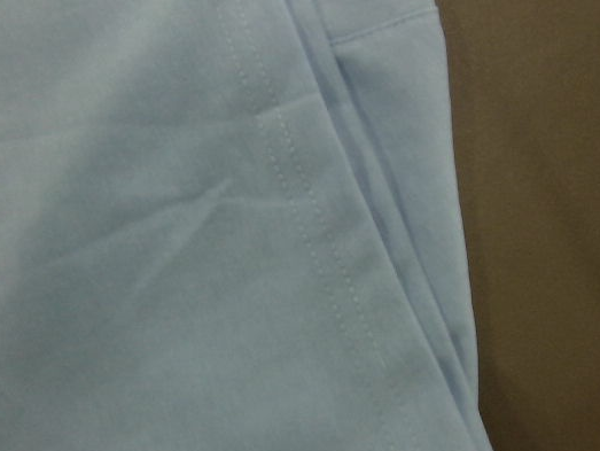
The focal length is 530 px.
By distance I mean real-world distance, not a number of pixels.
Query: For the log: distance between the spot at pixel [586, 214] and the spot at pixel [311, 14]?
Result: 9.6 centimeters
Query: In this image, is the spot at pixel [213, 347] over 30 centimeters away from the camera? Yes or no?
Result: No
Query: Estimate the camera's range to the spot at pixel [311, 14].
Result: 15.2 centimeters
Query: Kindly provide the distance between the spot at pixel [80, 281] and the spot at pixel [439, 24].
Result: 12.4 centimeters
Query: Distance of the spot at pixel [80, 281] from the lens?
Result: 14.8 centimeters
